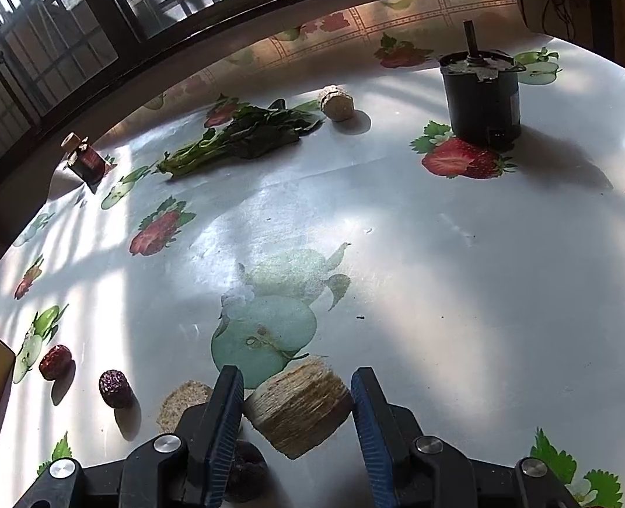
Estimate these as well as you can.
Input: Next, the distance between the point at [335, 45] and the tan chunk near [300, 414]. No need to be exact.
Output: 49 cm.
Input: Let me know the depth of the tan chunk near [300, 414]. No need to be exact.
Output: 10 cm.
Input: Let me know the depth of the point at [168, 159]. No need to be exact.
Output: 38 cm.
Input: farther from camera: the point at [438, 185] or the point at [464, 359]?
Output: The point at [438, 185].
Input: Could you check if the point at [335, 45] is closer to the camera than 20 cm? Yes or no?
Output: No.
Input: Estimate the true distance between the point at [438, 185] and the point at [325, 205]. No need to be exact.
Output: 8 cm.
